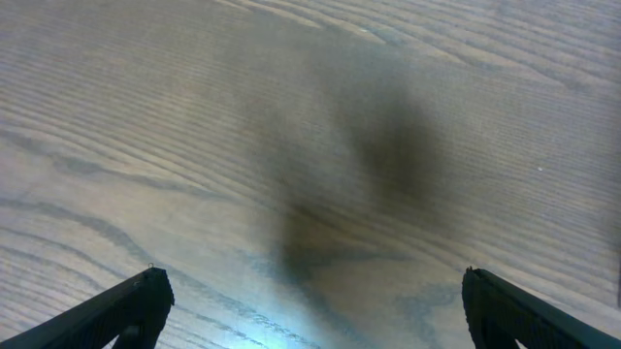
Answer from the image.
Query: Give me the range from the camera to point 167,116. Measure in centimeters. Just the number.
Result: 27.5
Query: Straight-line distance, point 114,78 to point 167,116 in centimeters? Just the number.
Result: 7.0
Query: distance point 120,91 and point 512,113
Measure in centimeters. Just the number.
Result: 34.6
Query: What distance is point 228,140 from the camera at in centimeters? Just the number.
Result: 26.6
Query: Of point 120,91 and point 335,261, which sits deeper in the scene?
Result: point 120,91
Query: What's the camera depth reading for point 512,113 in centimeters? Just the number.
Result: 26.5
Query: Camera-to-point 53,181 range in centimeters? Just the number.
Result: 25.9
